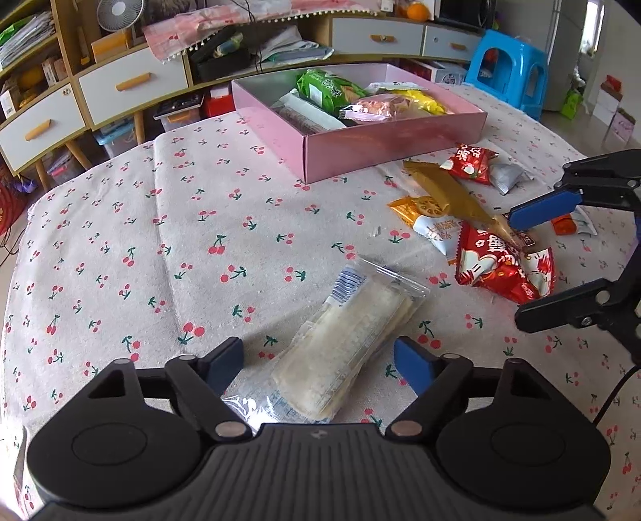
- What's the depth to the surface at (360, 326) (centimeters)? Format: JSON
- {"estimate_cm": 14.8}
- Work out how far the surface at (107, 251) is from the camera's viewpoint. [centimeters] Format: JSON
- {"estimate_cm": 20.0}
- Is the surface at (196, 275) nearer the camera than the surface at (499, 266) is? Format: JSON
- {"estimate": false}
